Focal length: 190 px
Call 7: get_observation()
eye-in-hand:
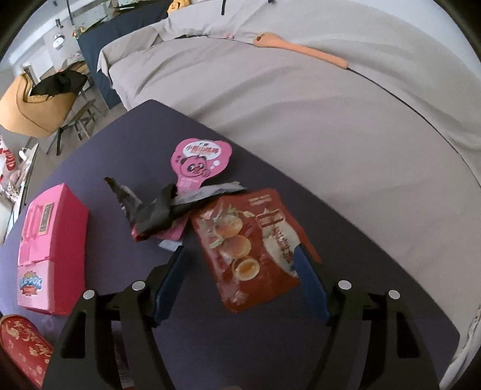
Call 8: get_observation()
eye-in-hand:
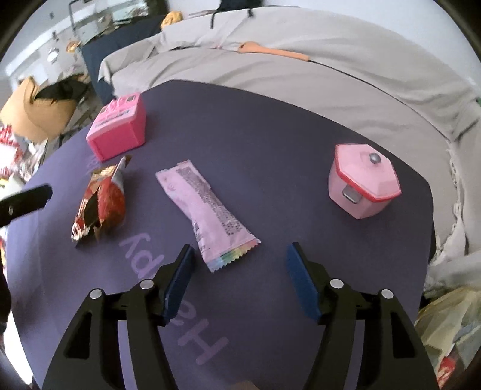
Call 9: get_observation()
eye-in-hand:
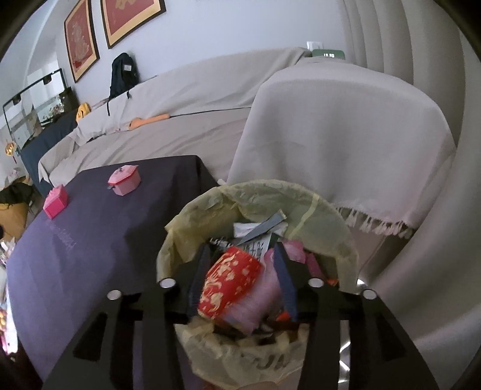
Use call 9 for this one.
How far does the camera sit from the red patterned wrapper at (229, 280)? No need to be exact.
roughly 7 in
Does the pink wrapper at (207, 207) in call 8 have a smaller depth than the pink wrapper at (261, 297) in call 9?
yes
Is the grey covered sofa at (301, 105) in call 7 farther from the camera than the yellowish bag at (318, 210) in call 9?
yes
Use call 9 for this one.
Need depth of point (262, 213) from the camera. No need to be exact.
roughly 10 in
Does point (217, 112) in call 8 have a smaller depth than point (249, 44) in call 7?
yes
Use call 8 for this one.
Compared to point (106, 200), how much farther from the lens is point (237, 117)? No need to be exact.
roughly 4 in
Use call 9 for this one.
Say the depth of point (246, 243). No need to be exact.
roughly 10 in
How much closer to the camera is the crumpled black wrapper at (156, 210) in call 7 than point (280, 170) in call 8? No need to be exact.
2 in
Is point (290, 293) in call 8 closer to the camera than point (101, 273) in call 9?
yes
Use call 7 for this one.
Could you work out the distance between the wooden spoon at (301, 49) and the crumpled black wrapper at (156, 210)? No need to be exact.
roughly 27 in
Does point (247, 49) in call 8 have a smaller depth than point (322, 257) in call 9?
no
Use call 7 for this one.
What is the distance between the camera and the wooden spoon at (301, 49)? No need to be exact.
roughly 18 in
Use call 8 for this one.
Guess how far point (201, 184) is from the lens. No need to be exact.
roughly 6 in
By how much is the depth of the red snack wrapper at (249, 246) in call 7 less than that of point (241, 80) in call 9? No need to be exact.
24 in
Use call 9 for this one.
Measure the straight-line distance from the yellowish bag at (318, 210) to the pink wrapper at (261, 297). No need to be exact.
roughly 5 in
